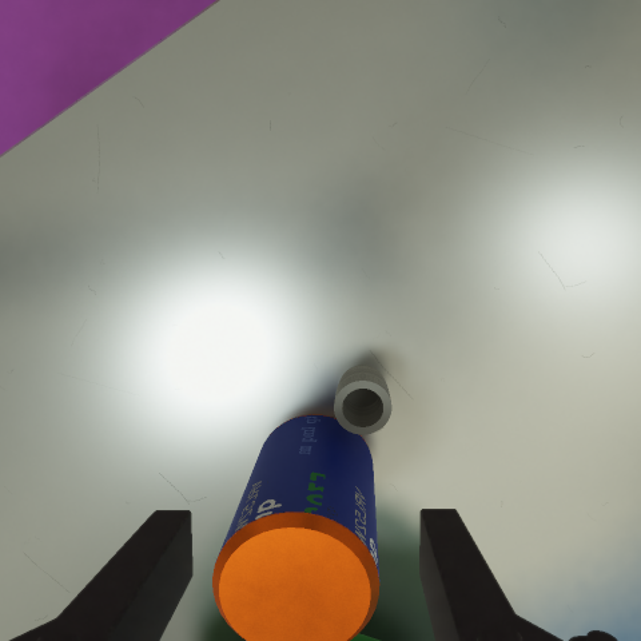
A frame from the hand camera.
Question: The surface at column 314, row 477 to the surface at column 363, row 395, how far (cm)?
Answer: 7.6

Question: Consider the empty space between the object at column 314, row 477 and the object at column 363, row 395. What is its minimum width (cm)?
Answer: 0.8

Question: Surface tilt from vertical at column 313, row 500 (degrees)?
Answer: 0

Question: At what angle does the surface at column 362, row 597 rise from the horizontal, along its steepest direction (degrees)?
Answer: 1

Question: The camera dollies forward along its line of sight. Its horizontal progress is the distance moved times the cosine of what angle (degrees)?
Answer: 76

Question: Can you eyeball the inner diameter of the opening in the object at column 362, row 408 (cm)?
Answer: 2.3

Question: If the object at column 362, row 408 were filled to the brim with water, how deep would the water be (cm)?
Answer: 2.7

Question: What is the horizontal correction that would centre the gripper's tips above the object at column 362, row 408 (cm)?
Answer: 3.3

